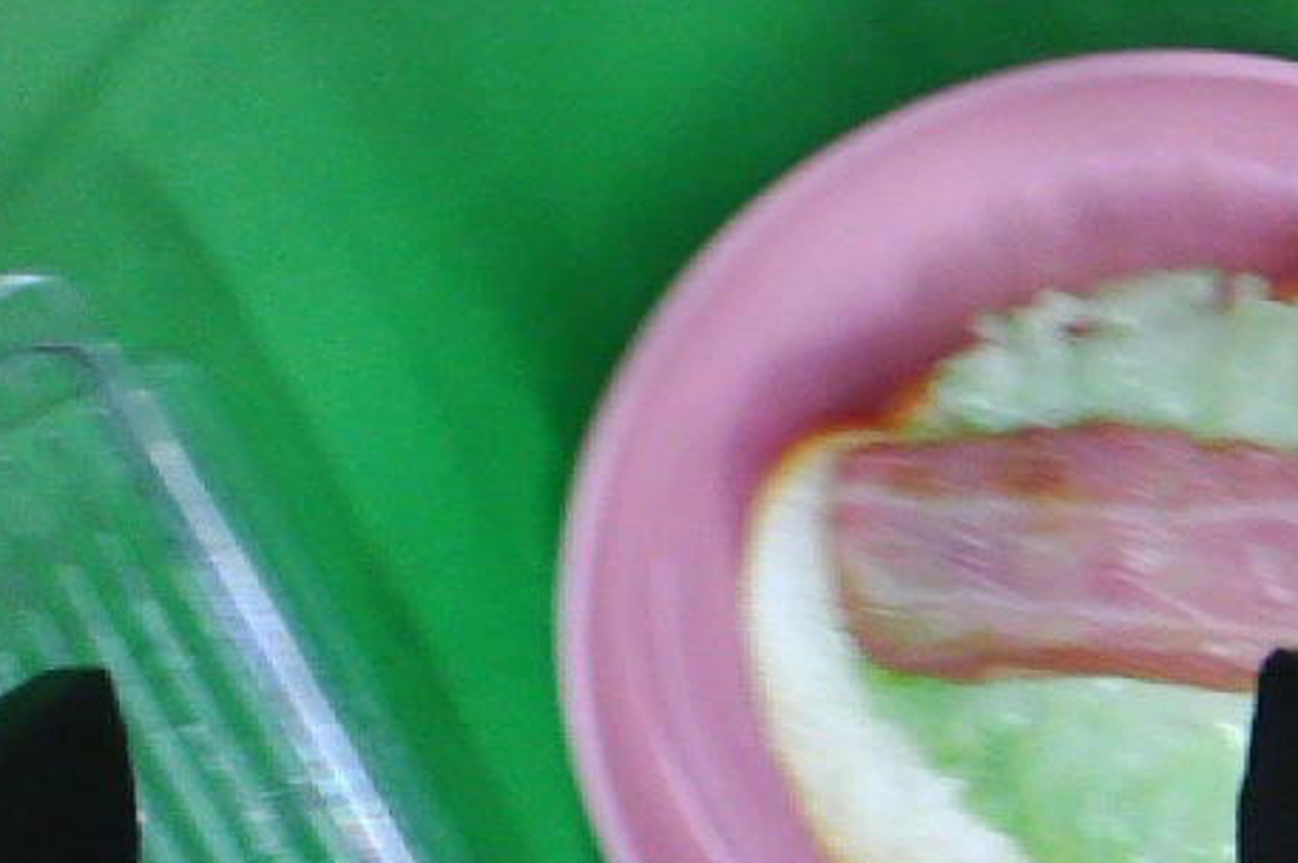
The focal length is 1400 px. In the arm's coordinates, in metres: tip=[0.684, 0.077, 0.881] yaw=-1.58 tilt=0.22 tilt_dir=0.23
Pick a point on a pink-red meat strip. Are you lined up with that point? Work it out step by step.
Pink-red meat strip: pixel (1140, 552)
Going straight down, the gripper lands at: (709, 447)
Error right in the image ≈ 0.074 m
Error up in the image ≈ -0.012 m
Image right, in the arm's axes = (cos(yaw), sin(yaw)) = (cos(-1.58), sin(-1.58)) = (-0.009, -1.000)
Image up, in the arm's axes = (-sin(yaw), cos(yaw)) = (1.000, -0.009)
Move = error right · image right + error up · image up = 0.074 · (-0.009, -1.000) + (-0.012) · (1.000, -0.009) = (-0.013, -0.074) m
New position = tip + move = (0.684, 0.077) + (-0.013, -0.074) = (0.671, 0.003) m
Length of the move = √((-0.013)² + (-0.074)²) = 0.075 m
Lined up (within 0.02 m)? 0.075 ≥ 0.02, so no
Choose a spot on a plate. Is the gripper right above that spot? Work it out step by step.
Plate: pixel (1072, 174)
Going straight down, the gripper lands at: (709, 447)
Error right in the image ≈ 0.063 m
Error up in the image ≈ 0.051 m
Image right, in the arm's axes = (cos(yaw), sin(yaw)) = (cos(-1.58), sin(-1.58)) = (-0.009, -1.000)
Image up, in the arm's axes = (-sin(yaw), cos(yaw)) = (1.000, -0.009)
Move = error right · image right + error up · image up = 0.063 · (-0.009, -1.000) + 0.051 · (1.000, -0.009) = (0.050, -0.063) m
New position = tip + move = (0.684, 0.077) + (0.050, -0.063) = (0.734, 0.014) m
Length of the move = √(0.050² + (-0.063)²) = 0.080 m
Lined up (within 0.02 m)? 0.080 ≥ 0.02, so no
